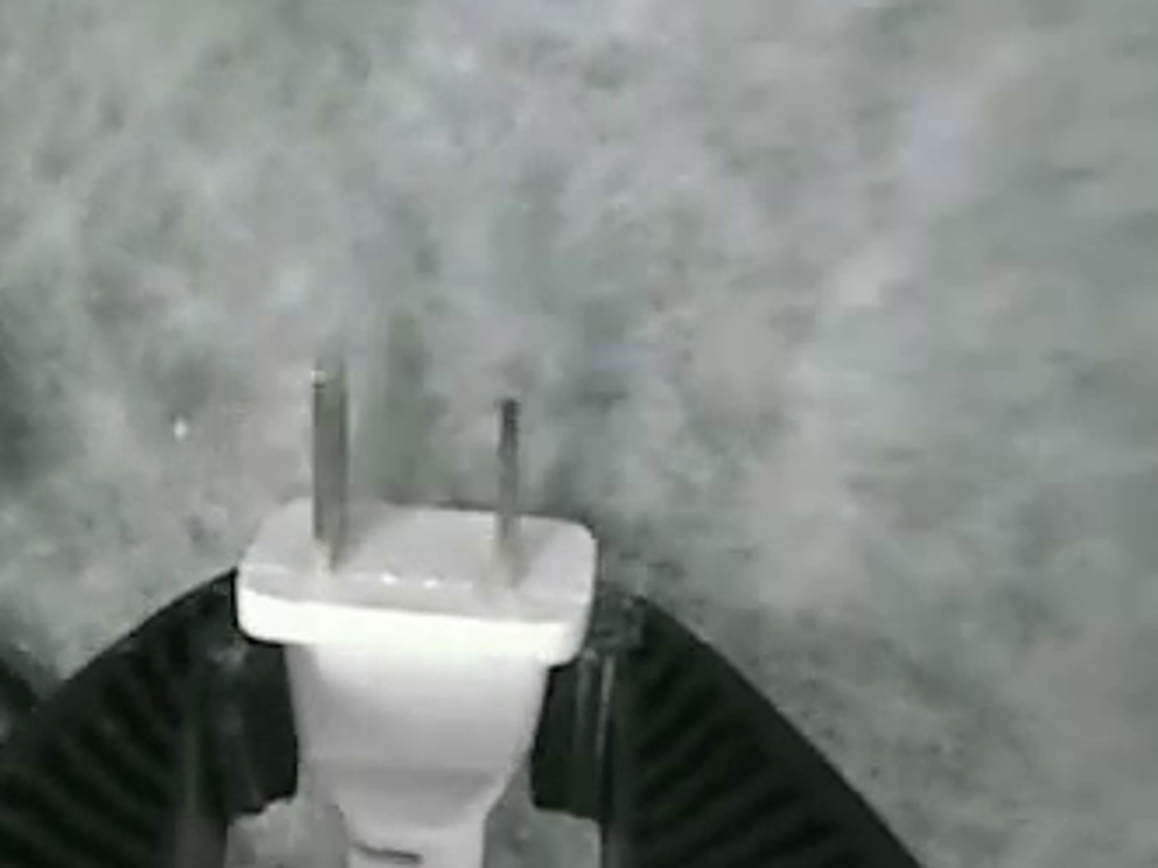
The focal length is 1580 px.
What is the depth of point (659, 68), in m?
0.113
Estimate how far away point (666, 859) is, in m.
0.098
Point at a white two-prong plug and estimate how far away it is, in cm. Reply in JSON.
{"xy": [421, 617], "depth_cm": 11.2}
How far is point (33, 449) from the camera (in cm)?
12.5
